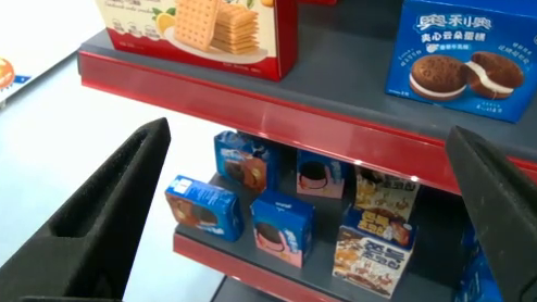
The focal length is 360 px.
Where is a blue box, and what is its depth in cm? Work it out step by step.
Pixel: (205, 208)
Opposite edges: (165, 192), (242, 220)
Size in pixels = √((242 − 165)² + (220 − 192)²) = 82 px
Actual size ≈ 15.2 cm
Distance from the camera = focal length × actual size ÷ size in pixels = 360 × 15.2 ÷ 82 = 66.7 cm
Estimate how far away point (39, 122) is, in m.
1.61
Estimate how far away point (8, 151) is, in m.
1.50
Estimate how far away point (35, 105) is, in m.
1.69
